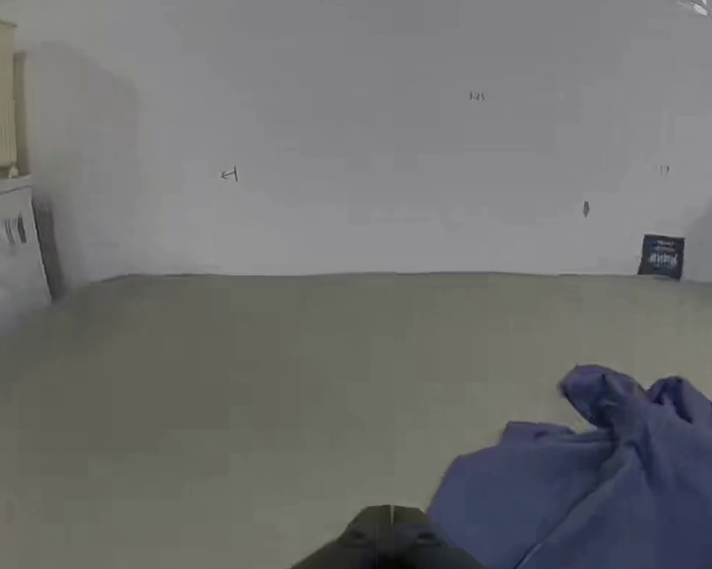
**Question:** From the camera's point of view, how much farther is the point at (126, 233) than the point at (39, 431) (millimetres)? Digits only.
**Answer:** 692

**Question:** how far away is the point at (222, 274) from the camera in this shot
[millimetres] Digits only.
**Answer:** 1152

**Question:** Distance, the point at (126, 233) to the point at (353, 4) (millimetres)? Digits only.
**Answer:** 881

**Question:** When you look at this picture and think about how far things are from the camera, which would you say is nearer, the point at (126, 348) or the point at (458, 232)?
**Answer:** point at (126, 348)

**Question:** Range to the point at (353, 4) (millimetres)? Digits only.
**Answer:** 929

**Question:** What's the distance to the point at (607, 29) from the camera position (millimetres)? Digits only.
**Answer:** 898

